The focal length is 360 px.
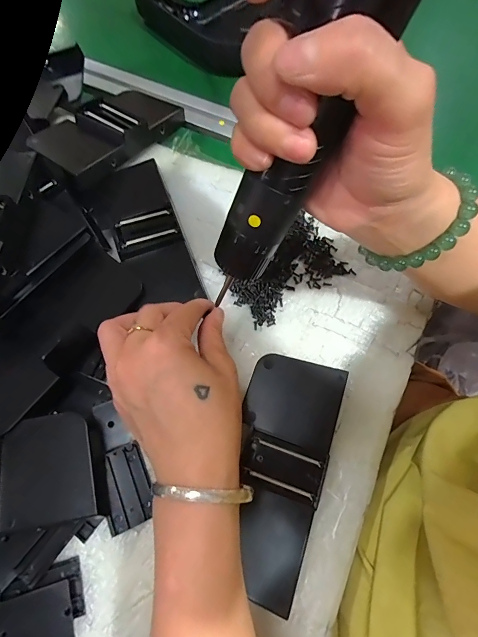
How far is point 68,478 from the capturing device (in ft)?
0.788

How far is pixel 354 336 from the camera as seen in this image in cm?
31.2

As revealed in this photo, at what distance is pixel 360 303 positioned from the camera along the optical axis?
1.057 ft

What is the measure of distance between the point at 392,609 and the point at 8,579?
0.885ft

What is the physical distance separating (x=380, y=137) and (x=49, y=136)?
331 mm

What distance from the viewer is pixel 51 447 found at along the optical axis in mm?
247

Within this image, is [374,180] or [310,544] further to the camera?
[310,544]

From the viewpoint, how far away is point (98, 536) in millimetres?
259

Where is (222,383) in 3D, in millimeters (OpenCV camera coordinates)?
(-9, 38, 205)

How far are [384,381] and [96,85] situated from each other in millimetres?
475

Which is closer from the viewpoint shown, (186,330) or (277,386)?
(186,330)

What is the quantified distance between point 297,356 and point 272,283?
71mm

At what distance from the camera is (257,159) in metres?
0.157

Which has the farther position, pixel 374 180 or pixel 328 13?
pixel 374 180

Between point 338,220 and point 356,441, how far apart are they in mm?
181

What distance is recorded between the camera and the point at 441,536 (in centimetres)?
18.8

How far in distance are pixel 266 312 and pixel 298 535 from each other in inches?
6.76

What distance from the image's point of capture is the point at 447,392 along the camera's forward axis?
453mm

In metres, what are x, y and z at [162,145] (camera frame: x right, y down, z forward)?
(-0.086, -0.194, 0.399)

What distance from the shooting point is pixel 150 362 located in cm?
19.1

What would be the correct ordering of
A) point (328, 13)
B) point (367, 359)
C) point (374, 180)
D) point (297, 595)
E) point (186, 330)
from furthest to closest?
point (367, 359) → point (297, 595) → point (186, 330) → point (374, 180) → point (328, 13)

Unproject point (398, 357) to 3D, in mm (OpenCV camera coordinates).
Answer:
(136, 34, 306)

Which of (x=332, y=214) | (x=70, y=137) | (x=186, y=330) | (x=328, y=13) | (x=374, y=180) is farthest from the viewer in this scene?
(x=70, y=137)
